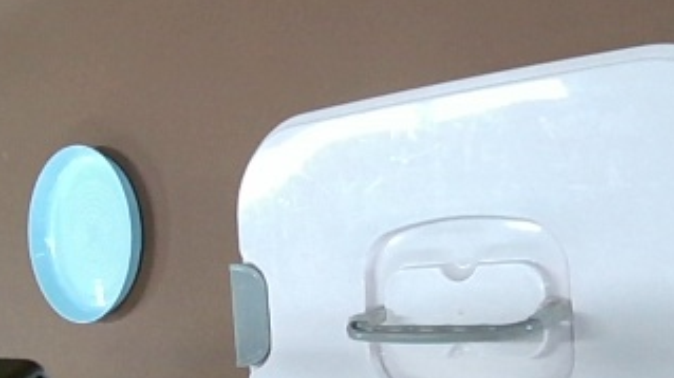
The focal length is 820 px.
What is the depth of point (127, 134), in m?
0.823
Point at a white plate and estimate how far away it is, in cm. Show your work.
Location: (85, 229)
Opposite edges: (84, 146), (84, 322)
Apparent span = 322 − 146 = 176 px
True span ≈ 18.3 cm
Depth = focal length × true span ÷ apparent span = 820 × 18.3 ÷ 176 = 85.3 cm
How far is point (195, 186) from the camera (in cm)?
76.7
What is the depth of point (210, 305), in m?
0.759
